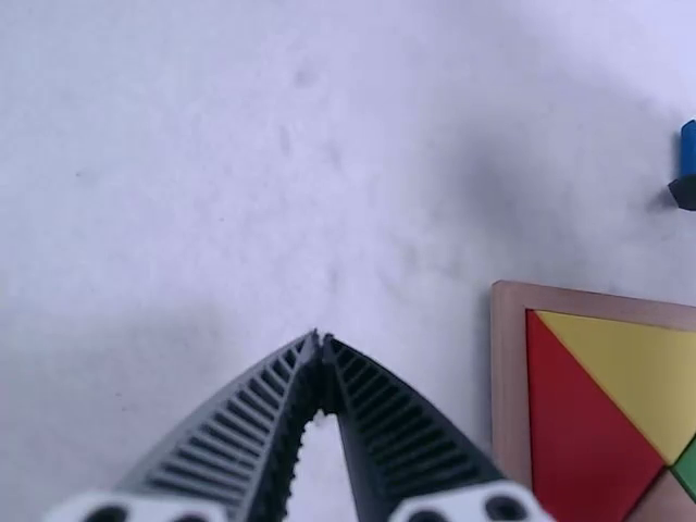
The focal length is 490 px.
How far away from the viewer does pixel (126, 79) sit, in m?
0.166 m
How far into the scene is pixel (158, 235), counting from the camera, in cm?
15.4 cm
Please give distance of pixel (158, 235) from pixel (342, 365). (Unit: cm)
7.4 cm
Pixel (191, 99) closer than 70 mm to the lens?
No
